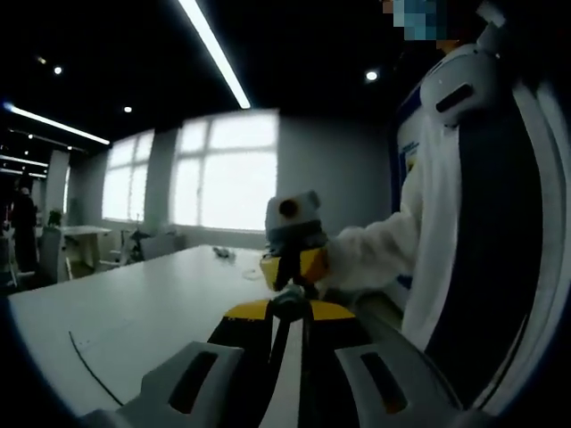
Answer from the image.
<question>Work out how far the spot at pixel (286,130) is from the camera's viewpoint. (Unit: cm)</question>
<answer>239.0 cm</answer>
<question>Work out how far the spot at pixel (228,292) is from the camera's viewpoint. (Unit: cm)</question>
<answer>84.6 cm</answer>
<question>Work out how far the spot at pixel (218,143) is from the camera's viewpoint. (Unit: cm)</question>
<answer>248.0 cm</answer>
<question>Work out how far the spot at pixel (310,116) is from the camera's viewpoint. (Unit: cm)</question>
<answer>235.2 cm</answer>
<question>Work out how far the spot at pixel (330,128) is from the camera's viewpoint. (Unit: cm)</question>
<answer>233.5 cm</answer>
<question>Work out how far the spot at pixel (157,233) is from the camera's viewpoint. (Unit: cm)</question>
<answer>250.6 cm</answer>
